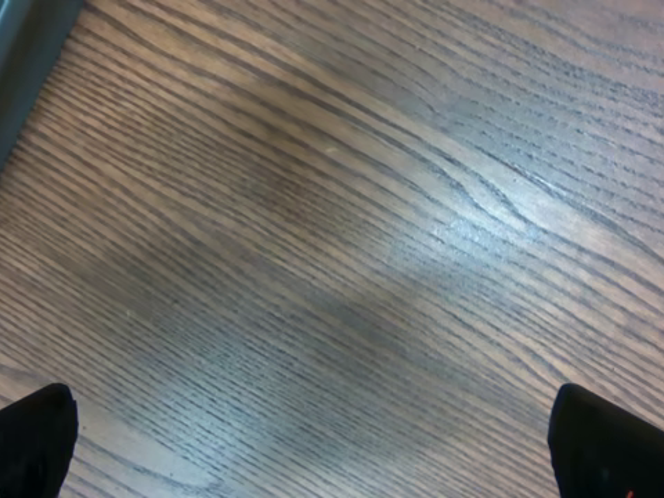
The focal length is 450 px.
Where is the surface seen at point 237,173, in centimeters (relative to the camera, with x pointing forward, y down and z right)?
(16.8, -2.8, -3.6)

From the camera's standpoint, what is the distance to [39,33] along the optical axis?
0.152 m

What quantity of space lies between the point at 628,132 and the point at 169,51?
168mm

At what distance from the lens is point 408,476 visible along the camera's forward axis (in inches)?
7.01

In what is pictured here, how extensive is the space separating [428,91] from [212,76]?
79 millimetres

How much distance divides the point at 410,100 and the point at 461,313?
3.17 inches

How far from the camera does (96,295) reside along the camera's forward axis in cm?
17.6

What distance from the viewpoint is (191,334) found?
0.176 m

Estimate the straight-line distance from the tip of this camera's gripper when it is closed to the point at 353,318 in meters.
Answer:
0.079

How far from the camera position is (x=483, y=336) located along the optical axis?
0.561 feet

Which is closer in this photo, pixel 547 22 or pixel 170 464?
pixel 547 22

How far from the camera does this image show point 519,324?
170 mm

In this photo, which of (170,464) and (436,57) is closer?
(436,57)

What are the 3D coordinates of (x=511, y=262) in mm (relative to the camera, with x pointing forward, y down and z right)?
(168, 5, 65)

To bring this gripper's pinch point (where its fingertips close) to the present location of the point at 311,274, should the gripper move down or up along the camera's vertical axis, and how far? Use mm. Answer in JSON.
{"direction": "up", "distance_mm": 24}

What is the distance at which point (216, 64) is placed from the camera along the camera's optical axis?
0.164 metres

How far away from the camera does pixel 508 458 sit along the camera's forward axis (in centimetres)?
17.6

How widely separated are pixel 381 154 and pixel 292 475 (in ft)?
0.431

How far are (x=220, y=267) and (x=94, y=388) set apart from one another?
7.5cm

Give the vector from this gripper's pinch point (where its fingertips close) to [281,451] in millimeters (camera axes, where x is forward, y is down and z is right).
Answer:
(84, 48, -14)

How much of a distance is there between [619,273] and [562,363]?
0.126 ft

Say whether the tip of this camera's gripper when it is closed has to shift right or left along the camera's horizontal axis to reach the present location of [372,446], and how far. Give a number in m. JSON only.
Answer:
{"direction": "right", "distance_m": 0.022}

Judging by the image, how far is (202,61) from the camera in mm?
164

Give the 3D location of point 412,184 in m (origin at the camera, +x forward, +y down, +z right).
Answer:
(0.166, -0.024, 0.029)
